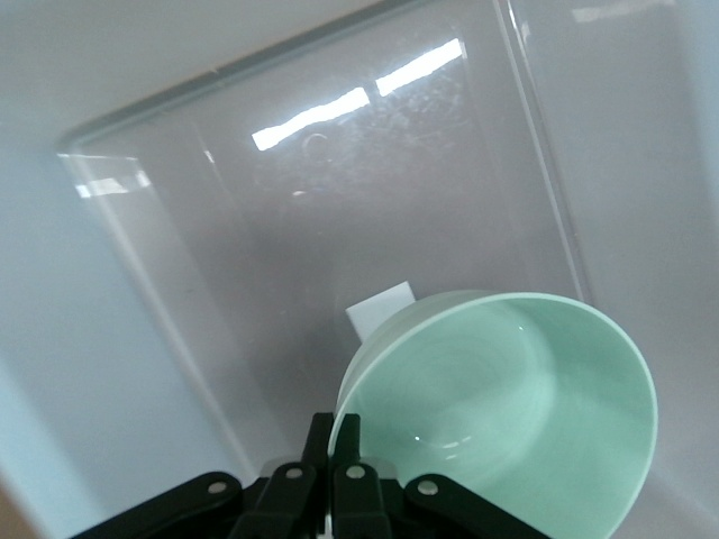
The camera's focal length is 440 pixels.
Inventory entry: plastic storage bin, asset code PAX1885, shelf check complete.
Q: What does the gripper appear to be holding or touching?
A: A light green cup or bowl
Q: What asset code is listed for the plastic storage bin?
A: The asset code listed is PAX1885.
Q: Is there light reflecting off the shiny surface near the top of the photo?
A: Yes, two bright streaks
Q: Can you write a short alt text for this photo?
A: A black gripper at the rim of a pale green round container above a shiny, pale bin.
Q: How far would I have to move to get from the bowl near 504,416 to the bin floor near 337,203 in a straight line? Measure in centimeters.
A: 12.7
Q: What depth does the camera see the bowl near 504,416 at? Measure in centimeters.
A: 19.4
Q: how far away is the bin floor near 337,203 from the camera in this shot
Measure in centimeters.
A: 21.8
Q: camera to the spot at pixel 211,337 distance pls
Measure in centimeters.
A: 23.1
